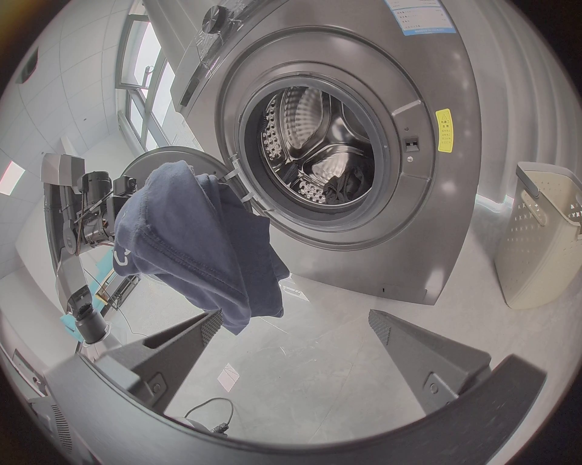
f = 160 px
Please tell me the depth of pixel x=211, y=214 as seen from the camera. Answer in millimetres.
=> It's roughly 144 mm from the lens.
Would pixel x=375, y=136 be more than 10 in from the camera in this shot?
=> No.
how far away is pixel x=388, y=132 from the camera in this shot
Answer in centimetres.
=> Close to 16.9 cm.
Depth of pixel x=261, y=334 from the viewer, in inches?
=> Its depth is about 21.6 in.
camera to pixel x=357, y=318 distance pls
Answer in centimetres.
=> It's 45.0 cm away.
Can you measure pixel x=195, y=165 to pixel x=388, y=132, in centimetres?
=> Just about 40.2 cm.
